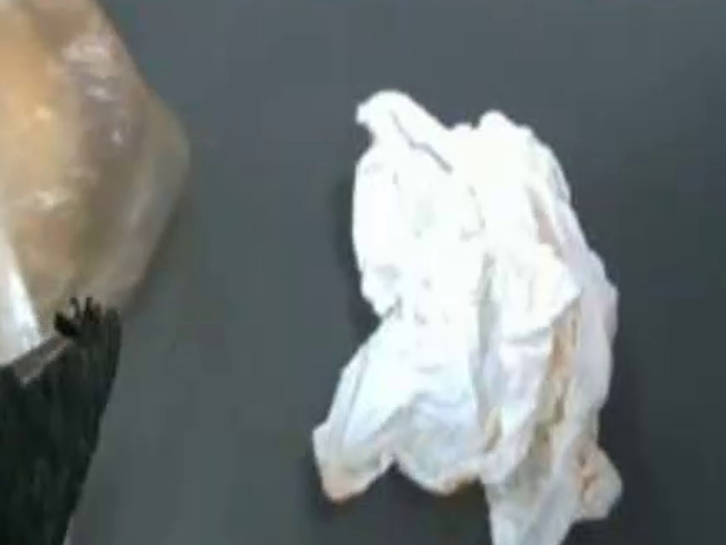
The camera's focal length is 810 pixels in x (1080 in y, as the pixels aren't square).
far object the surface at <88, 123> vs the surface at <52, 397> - the surface at <88, 123>
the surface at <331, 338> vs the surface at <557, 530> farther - the surface at <331, 338>
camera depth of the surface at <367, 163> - 188 millimeters
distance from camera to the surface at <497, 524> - 159 millimeters
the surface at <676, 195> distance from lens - 224 millimeters
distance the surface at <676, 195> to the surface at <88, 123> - 154 millimeters
